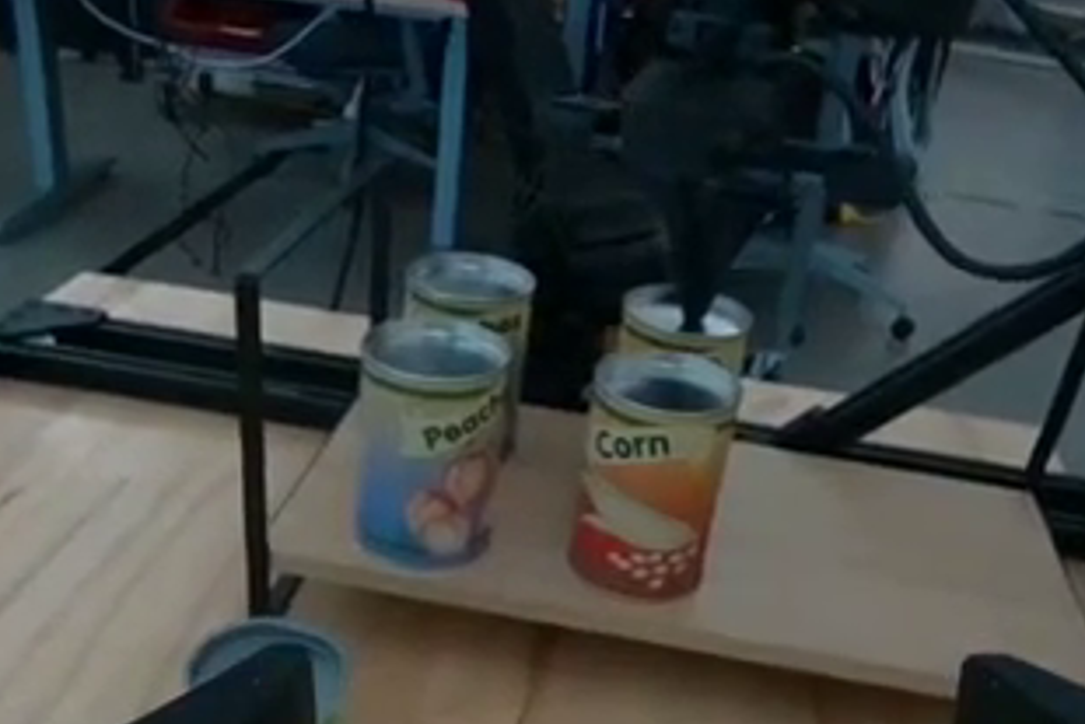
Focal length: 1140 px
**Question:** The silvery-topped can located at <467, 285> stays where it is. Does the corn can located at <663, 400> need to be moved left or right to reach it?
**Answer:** left

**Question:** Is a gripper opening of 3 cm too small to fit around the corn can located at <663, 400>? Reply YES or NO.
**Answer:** YES

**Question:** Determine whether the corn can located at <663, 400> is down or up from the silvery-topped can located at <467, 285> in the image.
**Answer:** down

